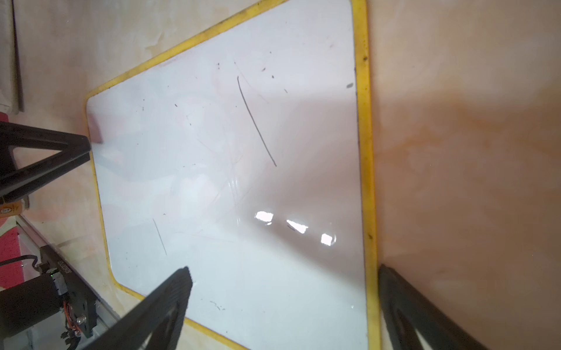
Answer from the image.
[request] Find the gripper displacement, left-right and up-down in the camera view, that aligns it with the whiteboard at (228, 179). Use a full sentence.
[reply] The lateral and vertical move bringing the gripper in line with the whiteboard at (228, 179) is 0.036 metres to the left and 0.023 metres up.
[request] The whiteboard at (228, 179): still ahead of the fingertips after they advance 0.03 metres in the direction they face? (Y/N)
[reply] Y.
